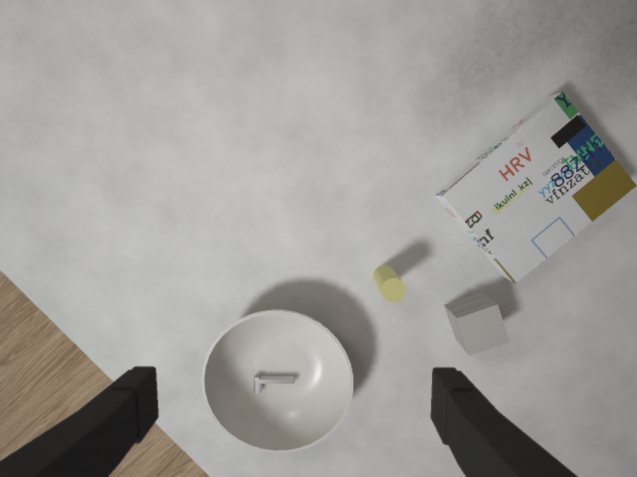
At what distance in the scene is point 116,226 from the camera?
0.40 metres

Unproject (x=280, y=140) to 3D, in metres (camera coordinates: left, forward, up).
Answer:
(0.038, 0.387, 0.098)

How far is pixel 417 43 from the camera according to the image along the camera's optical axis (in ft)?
1.22

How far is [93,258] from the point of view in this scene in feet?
1.34

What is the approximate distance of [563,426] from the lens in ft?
1.41

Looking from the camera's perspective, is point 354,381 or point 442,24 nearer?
point 442,24

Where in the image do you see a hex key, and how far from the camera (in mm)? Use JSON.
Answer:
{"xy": [270, 380], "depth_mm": 412}

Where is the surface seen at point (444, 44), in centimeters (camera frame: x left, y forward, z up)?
(-12.1, 37.2, 18.8)

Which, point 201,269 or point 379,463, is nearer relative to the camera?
point 201,269

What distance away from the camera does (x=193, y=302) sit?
413 millimetres

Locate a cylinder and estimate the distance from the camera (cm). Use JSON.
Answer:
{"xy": [389, 283], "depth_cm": 35.0}

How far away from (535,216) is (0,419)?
1.51 metres

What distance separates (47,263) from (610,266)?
592mm

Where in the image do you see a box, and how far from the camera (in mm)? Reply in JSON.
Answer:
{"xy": [535, 188], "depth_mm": 364}

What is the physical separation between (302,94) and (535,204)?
249mm

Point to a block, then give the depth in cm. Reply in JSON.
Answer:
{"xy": [477, 323], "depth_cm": 37.0}

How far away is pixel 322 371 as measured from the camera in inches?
16.34

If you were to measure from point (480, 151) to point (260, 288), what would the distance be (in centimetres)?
26.6

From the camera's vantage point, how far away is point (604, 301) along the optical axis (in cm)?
40.7

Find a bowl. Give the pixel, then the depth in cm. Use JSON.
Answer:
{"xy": [278, 404], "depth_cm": 42.2}

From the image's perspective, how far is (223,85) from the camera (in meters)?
0.38
